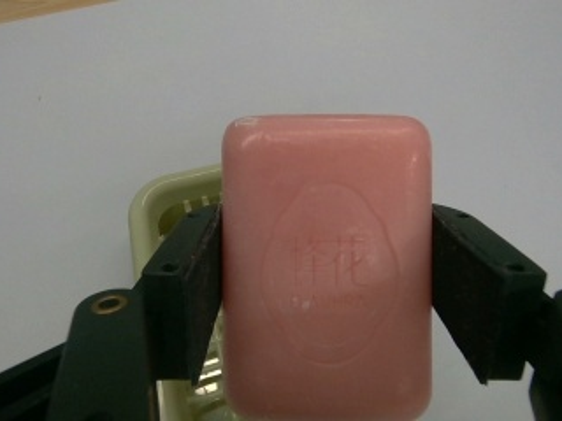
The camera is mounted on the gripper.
- What's the additional depth of pixel (28, 28) compared with pixel (202, 135) in meters?
- About 0.047 metres.
- Which of these two is further from the camera: pixel (39, 220), pixel (324, 107)?
- Pixel (324, 107) is deeper.
- Give me the range from the camera to pixel (41, 202). Use meters.
- Estimated at 0.202 metres.
- What's the depth of pixel (341, 195) in this frame in meters?
- About 0.077 metres.
- Find the depth of pixel (130, 286). Use meters.
- About 0.180 metres.
- what's the real distance pixel (324, 107) to pixel (39, 220)
Use meters.
- About 0.175 metres.
